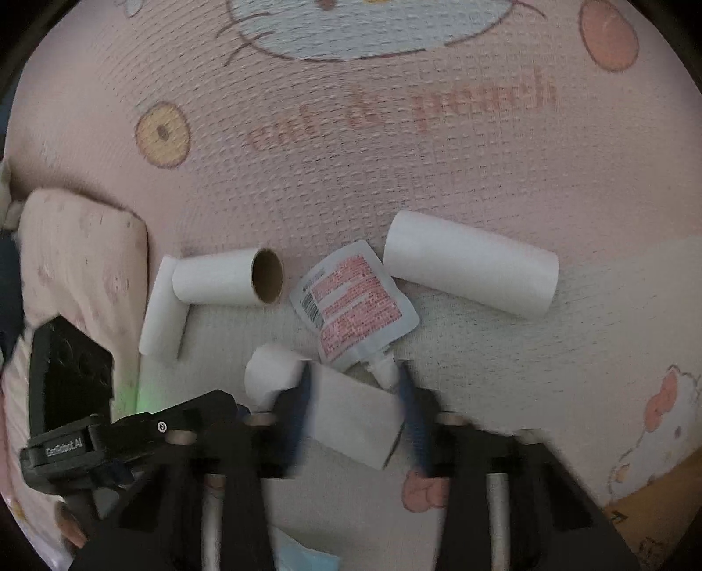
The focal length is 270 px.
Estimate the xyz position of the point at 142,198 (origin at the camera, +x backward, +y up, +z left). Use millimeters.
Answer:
(-196, 98, 213)

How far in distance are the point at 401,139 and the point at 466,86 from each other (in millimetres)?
55

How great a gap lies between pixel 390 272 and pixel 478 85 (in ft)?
0.427

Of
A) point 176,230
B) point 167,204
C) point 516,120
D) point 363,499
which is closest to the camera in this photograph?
point 516,120

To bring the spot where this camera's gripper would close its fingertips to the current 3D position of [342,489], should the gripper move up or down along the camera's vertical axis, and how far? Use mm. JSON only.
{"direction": "down", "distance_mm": 103}

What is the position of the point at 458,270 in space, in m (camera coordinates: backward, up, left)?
(-0.141, 0.014, -0.058)

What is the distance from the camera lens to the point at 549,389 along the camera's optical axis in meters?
0.138

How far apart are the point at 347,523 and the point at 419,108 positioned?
28.3cm

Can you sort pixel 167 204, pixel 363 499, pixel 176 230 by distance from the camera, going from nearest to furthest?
1. pixel 363 499
2. pixel 167 204
3. pixel 176 230

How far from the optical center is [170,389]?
9.11 inches

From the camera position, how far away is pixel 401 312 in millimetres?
164

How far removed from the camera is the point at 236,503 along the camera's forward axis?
0.045 m

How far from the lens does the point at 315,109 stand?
0.134m

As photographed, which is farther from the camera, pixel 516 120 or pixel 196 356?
pixel 196 356

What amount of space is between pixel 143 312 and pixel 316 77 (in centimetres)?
32.8

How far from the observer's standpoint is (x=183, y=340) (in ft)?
0.798

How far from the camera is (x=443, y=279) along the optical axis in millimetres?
148

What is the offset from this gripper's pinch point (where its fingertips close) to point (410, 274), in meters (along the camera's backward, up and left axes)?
(-0.027, 0.049, -0.032)

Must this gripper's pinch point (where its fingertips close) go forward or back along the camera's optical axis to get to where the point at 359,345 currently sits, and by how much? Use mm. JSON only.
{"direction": "forward", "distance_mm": 45}

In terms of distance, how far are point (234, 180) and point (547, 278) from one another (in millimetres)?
216

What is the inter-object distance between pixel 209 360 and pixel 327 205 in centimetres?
17.9

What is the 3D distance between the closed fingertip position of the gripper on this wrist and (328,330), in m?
0.056

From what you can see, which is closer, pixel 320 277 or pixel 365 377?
pixel 365 377

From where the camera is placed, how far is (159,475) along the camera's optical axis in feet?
0.165

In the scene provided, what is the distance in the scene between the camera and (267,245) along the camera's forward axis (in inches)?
8.12

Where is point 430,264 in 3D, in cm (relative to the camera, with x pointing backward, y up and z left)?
(-14.7, 1.8, -4.3)

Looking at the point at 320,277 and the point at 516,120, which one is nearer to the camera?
the point at 516,120
